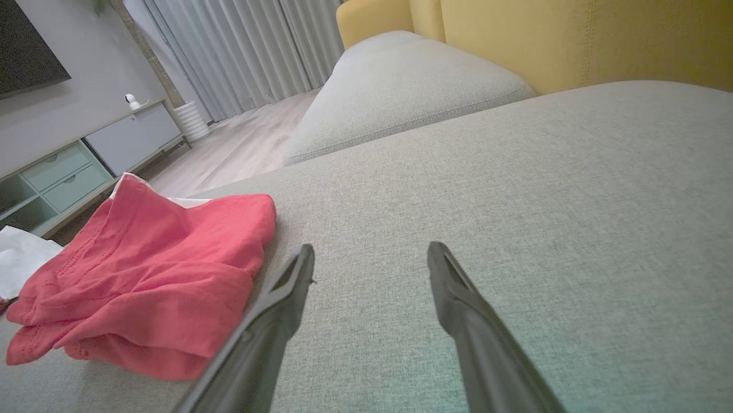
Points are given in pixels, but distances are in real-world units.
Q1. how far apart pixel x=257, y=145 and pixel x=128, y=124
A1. 1.07 m

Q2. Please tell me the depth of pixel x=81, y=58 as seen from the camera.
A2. 2.12 m

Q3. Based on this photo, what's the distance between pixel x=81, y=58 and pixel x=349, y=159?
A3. 3.14 m

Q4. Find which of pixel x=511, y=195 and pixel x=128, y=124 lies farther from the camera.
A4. Pixel x=128, y=124

